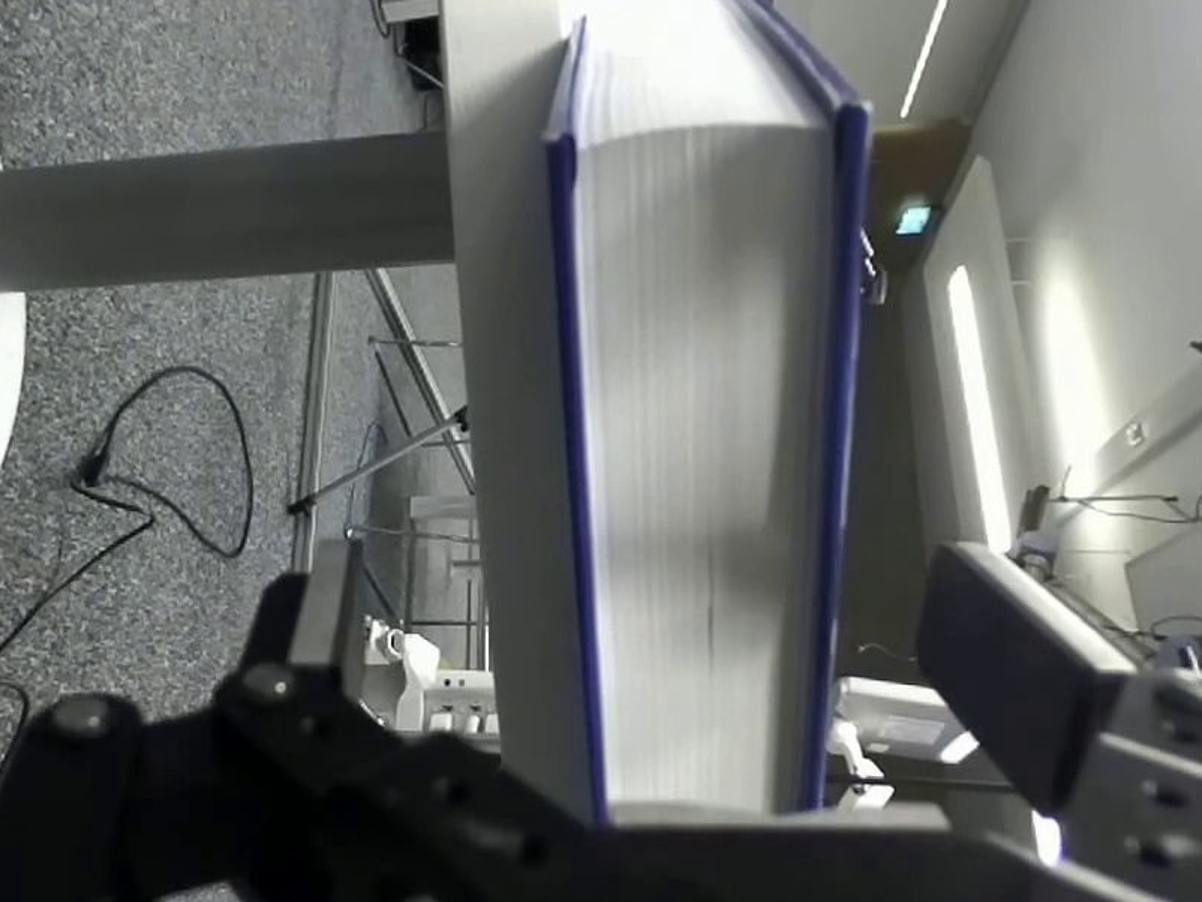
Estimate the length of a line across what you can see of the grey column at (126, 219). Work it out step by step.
Actual span ≈ 8.2 cm
Opposite edges: (122, 163), (131, 282)
Span in pixels = sqrt((131 - 122)^2 + (282 - 163)^2) = 119 px
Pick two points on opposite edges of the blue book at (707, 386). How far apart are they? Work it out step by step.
Actual span ≈ 3.5 cm
Opposite edges: (567, 392), (853, 380)
Span in pixels = sqrt((853 - 567)^2 + (392 - 380)^2) = 286 px
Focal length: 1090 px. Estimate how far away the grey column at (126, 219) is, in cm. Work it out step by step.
Depth = focal length * actual span / span in pixels = 1090 * 8.2 / 119 = 75.1 cm
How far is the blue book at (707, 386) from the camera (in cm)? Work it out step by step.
Depth = focal length * actual span / span in pixels = 1090 * 3.5 / 286 = 13.3 cm
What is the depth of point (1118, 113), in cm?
385.4
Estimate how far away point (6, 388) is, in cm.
107.0
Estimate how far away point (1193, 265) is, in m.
3.393
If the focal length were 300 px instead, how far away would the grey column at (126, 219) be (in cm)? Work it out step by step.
Depth = focal length * actual span / span in pixels = 300 * 8.2 / 119 = 20.7 cm
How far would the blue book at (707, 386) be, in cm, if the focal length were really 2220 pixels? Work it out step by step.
Depth = focal length * actual span / span in pixels = 2220 * 3.5 / 286 = 27.2 cm
